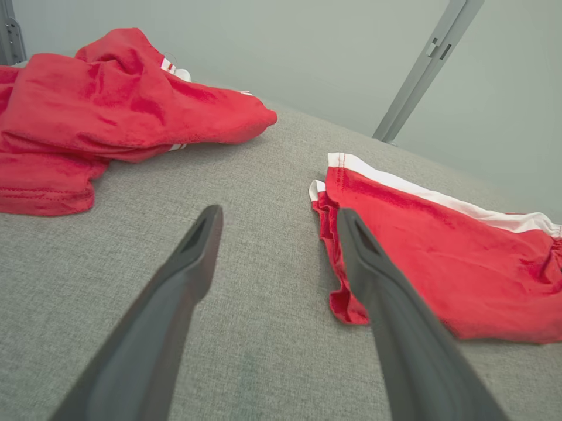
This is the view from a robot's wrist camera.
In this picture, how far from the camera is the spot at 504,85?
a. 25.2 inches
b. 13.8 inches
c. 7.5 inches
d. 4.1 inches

a

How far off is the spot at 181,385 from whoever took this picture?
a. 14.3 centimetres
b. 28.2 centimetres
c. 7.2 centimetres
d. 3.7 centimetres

a

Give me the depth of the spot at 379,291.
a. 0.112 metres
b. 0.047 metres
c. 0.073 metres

c

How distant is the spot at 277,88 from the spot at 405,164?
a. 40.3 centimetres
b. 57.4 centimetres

a

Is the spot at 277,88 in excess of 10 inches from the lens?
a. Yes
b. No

a

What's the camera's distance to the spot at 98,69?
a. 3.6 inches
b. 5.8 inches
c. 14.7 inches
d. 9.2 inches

d

